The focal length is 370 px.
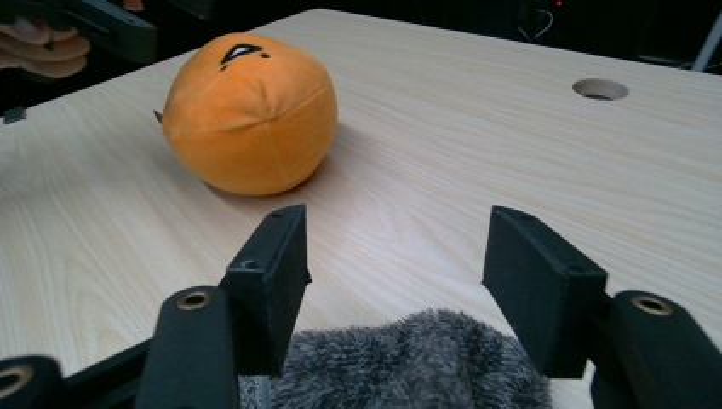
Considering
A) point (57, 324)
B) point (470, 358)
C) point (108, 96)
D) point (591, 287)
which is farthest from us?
point (108, 96)

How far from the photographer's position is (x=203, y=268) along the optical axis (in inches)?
9.54

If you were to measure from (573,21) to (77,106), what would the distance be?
186.2cm

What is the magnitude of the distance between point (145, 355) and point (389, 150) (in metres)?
0.276

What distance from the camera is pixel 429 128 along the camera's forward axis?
34.4 cm

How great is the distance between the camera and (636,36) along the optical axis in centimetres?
142.9

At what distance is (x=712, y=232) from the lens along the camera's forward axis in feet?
0.728

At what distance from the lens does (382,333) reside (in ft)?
0.546

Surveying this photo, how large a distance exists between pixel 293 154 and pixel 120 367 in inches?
7.70

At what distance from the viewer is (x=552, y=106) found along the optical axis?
35.1 centimetres

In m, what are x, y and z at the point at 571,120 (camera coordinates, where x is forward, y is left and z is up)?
(0.331, -0.189, 0.076)

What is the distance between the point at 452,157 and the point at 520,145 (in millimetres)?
59

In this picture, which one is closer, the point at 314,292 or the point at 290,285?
the point at 290,285

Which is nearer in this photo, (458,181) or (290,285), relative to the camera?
(290,285)

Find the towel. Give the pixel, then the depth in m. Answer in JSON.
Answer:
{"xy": [418, 358], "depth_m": 0.151}

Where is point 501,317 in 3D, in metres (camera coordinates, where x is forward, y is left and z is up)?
(0.194, -0.074, -0.060)

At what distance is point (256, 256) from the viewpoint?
7.5 cm

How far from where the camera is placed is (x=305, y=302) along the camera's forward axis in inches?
8.45
